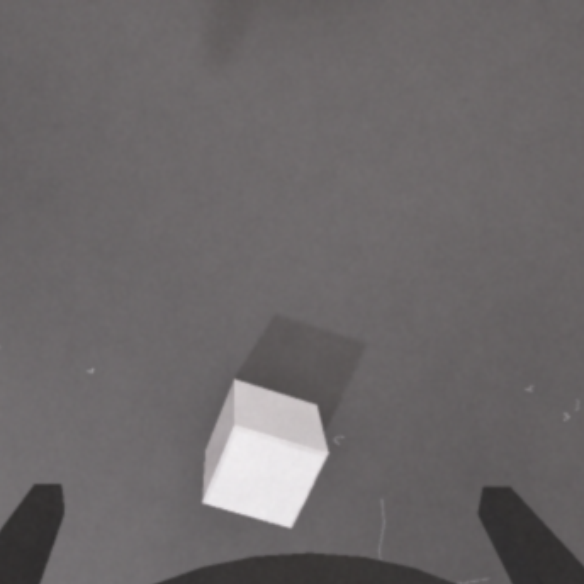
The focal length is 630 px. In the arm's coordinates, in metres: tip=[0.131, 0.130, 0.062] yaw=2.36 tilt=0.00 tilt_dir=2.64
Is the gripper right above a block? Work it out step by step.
Block: at (263, 454)
Spot straight below the gripper: (257, 334)
Offset right in the picture ≈ 0.001 m
Offset up in the picture ≈ -0.028 m
Picture right, in the arm's axes = (cos(yaw), sin(yaw)) = (cos(2.36), sin(2.36)) = (-0.710, 0.704)
Picture up, in the arm's axes = (-sin(yaw), cos(yaw)) = (-0.704, -0.710)
Move = offset right * picture right + offset up * picture up = 0.001 * (-0.710, 0.704) + (-0.028) * (-0.704, -0.710) = (0.019, 0.021) m
Goal = tip + move = (0.131, 0.130) + (0.019, 0.021) = (0.150, 0.151) m
Length of the move = sqrt(0.019^2 + 0.021^2) = 0.028 m
Lined up (within 0.02 m)? 0.028 >= 0.02, so no
